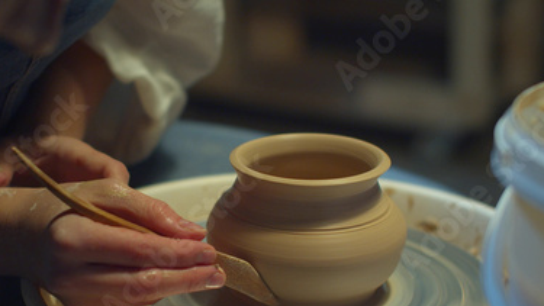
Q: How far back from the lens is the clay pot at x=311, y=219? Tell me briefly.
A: The camera is separated from the clay pot at x=311, y=219 by 27.3 inches.
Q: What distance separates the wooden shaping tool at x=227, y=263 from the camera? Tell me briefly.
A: The z-distance from the camera to the wooden shaping tool at x=227, y=263 is 27.3 inches.
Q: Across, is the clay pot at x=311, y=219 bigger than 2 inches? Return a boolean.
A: true
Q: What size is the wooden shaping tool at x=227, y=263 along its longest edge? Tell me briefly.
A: The span of the wooden shaping tool at x=227, y=263 along its longest direction is 7.5 inches.
